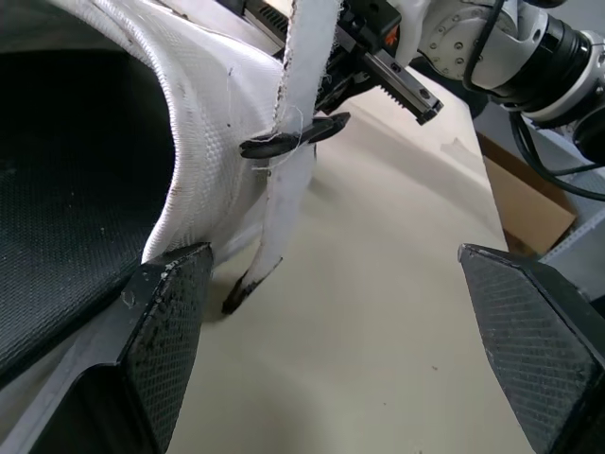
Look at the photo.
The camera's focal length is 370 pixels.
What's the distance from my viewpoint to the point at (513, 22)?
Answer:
Roughly 8.8 inches
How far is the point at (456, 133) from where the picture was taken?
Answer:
Roughly 19.4 inches
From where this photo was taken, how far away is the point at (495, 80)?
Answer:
Roughly 9.9 inches
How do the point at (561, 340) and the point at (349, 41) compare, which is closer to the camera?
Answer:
The point at (561, 340)
